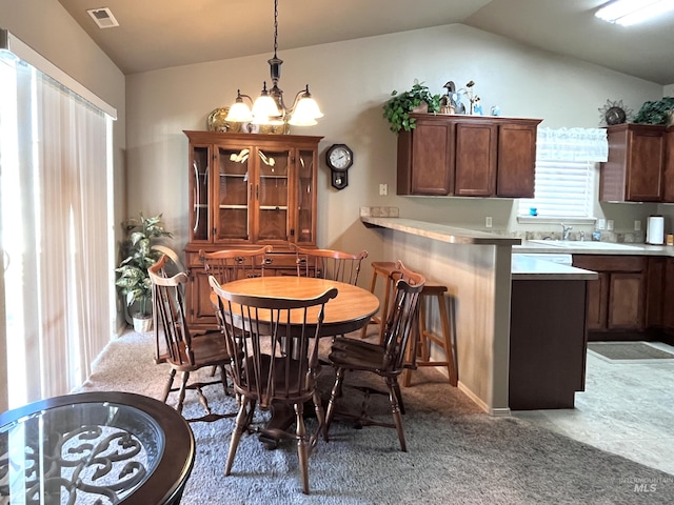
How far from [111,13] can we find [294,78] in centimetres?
201

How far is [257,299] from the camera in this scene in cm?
213

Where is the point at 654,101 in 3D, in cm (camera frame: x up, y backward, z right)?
(158, -533, 332)

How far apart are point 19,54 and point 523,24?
4.20 meters

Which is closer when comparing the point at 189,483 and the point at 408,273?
the point at 189,483

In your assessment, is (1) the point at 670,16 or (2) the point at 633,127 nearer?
(1) the point at 670,16

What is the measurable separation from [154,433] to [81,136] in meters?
2.68

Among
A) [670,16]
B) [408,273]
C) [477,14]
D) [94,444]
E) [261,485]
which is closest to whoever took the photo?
[94,444]

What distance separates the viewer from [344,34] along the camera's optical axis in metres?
4.78

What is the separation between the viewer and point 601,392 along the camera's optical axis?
3410 millimetres

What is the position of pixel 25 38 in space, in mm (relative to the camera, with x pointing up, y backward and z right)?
(1042, -2477, -1513)

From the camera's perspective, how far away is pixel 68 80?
304cm

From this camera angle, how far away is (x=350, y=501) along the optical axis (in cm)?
214

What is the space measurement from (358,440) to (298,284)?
3.39 feet

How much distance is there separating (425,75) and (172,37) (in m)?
2.49

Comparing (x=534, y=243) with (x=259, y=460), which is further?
(x=534, y=243)

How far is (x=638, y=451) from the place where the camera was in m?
2.60

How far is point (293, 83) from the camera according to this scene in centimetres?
495

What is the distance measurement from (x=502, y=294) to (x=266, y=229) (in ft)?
8.07

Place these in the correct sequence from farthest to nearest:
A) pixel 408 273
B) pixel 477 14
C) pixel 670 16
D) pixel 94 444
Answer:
1. pixel 477 14
2. pixel 670 16
3. pixel 408 273
4. pixel 94 444

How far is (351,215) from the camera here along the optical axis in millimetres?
5156

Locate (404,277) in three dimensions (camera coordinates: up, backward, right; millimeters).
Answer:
(-146, -3002, 400)

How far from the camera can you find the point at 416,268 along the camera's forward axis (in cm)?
433
